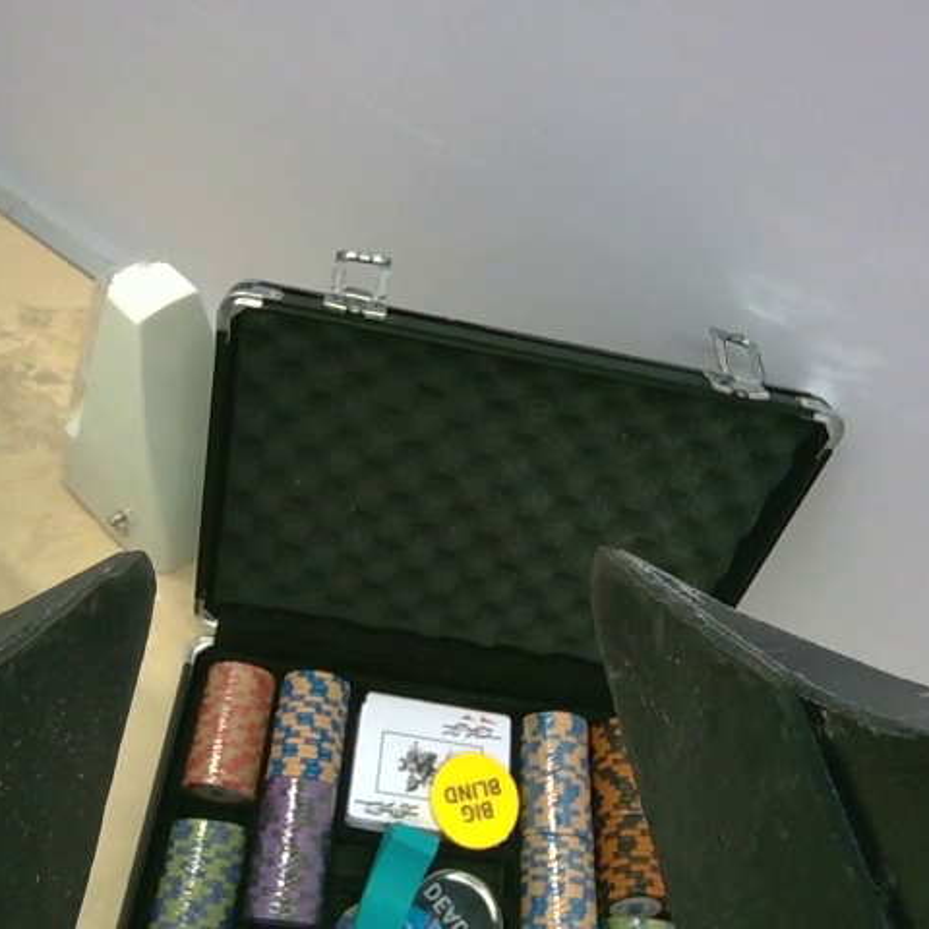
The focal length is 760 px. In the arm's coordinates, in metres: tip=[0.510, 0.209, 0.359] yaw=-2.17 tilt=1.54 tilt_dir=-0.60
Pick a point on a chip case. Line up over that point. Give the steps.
Chip case: at (517, 484)
Where the gripper would land: (277, 867)
Gap right in the picture ~ 0.104 m
Gap up in the picture ~ 0.164 m
Picture right, in the arm's axes = (cos(yaw), sin(yaw)) = (cos(-2.17), sin(-2.17)) = (-0.564, -0.826)
Picture up, in the arm's axes = (-sin(yaw), cos(yaw)) = (0.826, -0.564)
Move = gap right * picture right + gap up * picture up = 0.104 * (-0.564, -0.826) + 0.164 * (0.826, -0.564) = (0.077, -0.178) m
New position = tip + move = (0.510, 0.209) + (0.077, -0.178) = (0.587, 0.031) m
Distance to move = sqrt(0.077**2 + (-0.178)**2) = 0.194 m
Lined up before moving (within 0.02 m)? 0.194 >= 0.02, so no
